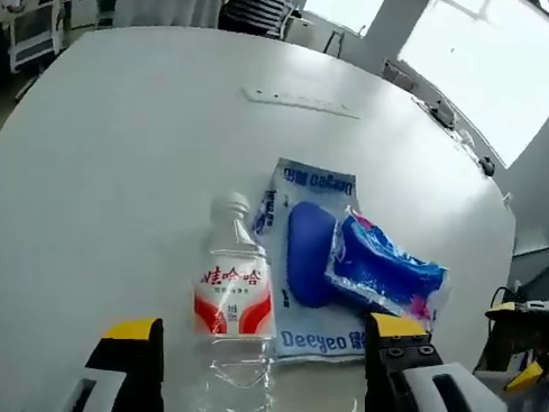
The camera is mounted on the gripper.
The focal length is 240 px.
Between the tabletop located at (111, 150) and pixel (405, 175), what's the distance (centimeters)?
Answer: 50.2cm
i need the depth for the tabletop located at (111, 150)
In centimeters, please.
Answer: 22.1cm
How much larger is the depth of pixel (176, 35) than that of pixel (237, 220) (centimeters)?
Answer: 37.2cm
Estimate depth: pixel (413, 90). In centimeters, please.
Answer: 208.4cm
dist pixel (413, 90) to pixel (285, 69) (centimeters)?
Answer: 234.6cm
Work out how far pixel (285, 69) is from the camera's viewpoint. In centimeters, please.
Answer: 56.6cm
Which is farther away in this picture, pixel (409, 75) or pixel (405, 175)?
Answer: pixel (409, 75)
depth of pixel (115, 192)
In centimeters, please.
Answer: 19.3cm
